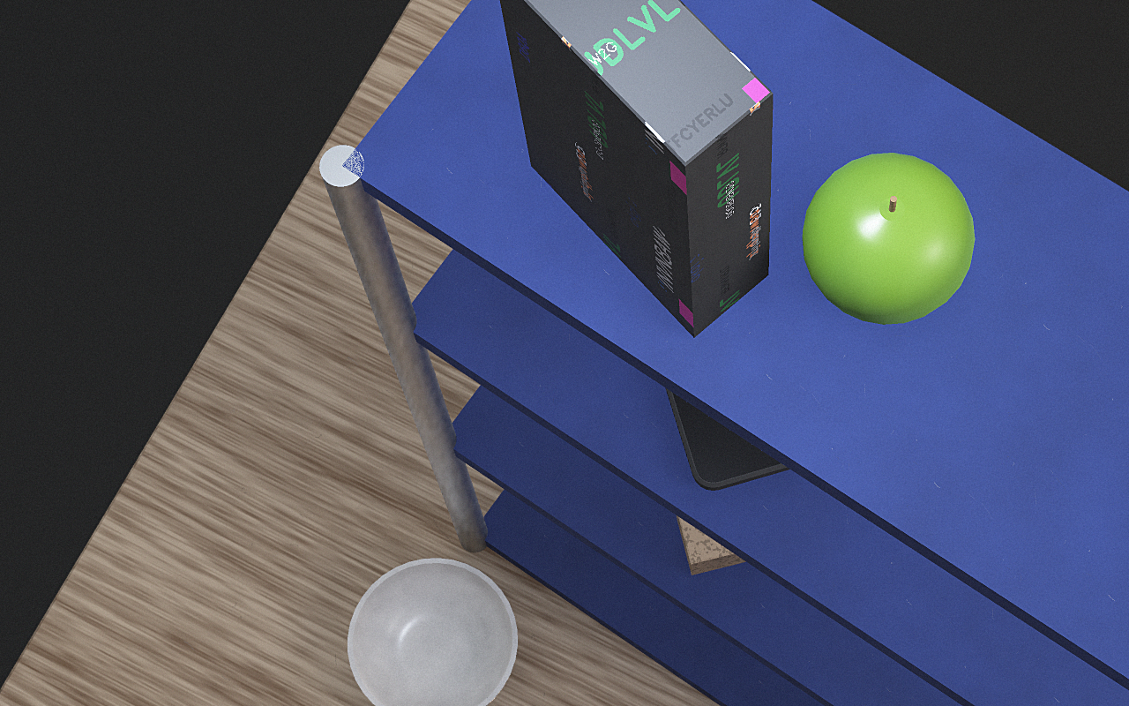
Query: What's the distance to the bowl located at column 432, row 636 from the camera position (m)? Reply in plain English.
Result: The z-distance from the camera to the bowl located at column 432, row 636 is 1.62 meters.
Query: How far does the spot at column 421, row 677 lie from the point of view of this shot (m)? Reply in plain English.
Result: Measured from the camera, the spot at column 421, row 677 is 1.61 meters away.
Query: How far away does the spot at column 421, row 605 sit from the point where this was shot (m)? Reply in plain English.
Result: Measured from the camera, the spot at column 421, row 605 is 1.62 meters away.
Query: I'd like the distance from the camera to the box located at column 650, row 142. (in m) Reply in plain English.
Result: Seen from the camera, the box located at column 650, row 142 lies at a depth of 0.91 meters.
